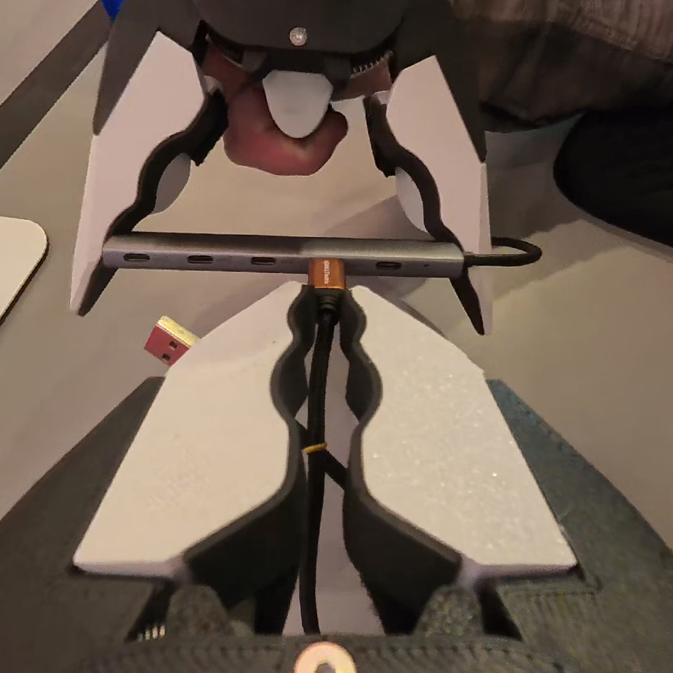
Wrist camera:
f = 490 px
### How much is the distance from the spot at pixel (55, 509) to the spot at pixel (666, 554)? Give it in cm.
~8.3 cm.

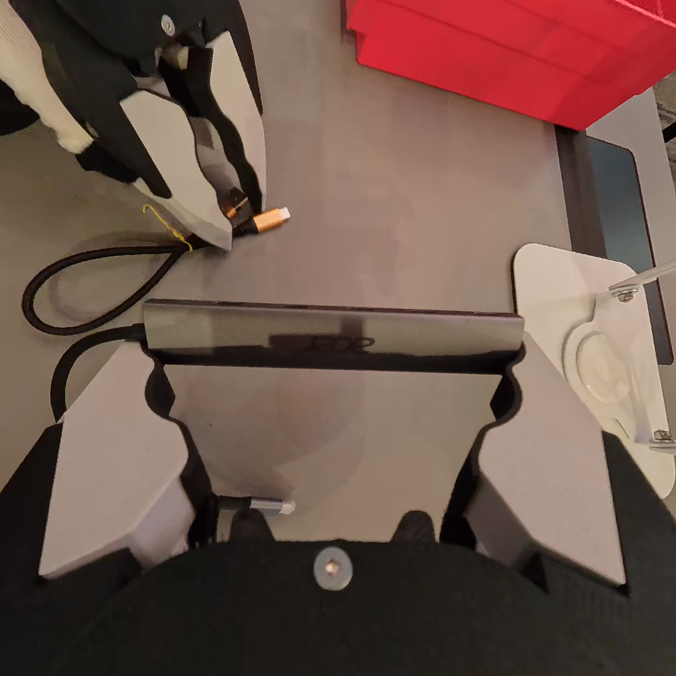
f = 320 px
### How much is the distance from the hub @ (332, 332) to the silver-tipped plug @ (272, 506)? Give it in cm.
~13.9 cm.

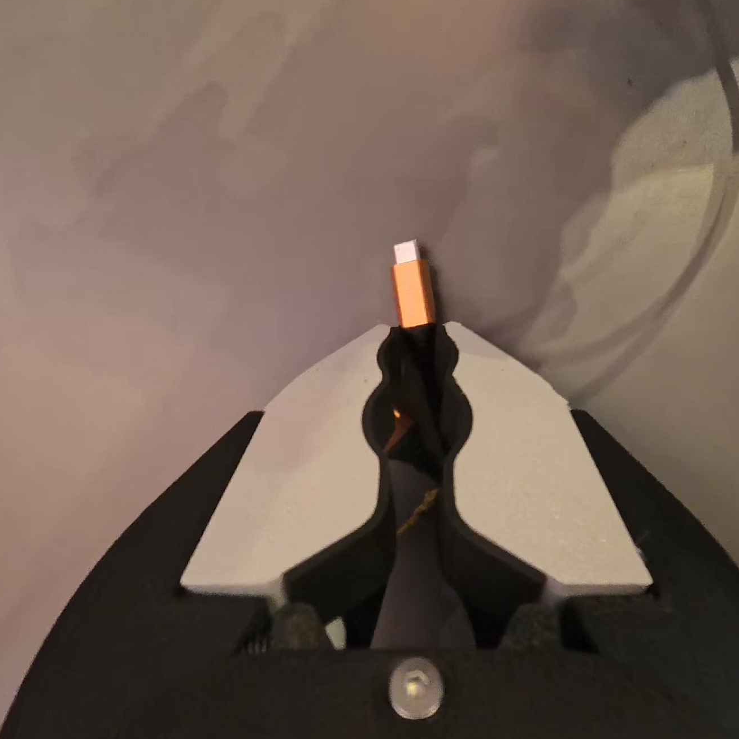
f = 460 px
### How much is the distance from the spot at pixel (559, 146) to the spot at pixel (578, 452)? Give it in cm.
~11.1 cm.

